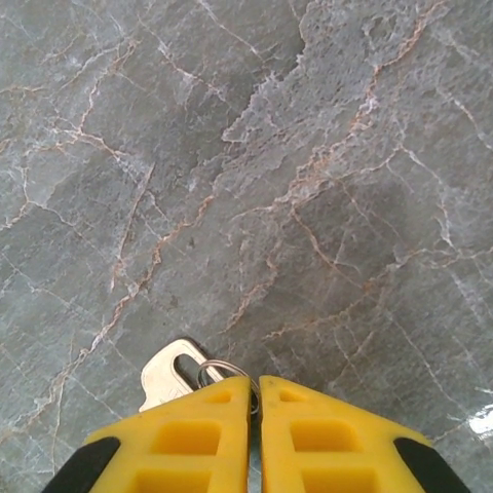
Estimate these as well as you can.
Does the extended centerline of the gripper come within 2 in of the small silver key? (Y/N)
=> Y
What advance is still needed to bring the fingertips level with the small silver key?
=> Roughly 0.4 in
